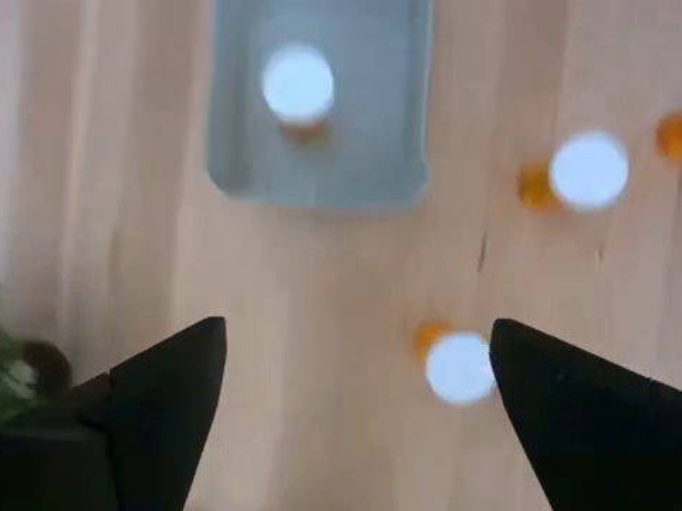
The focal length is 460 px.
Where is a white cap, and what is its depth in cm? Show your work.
Position in the image: (590, 165)
Endpoints: (550, 171), (628, 171)
Size in the image = 628 - 550 = 78 px
Physical size ≈ 4.9 cm
Distance from the camera = focal length * physical size / size in the image = 460 * 4.9 / 78 = 28.9 cm
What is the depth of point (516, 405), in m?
0.093
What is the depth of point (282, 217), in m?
0.364
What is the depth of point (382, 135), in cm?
35.8
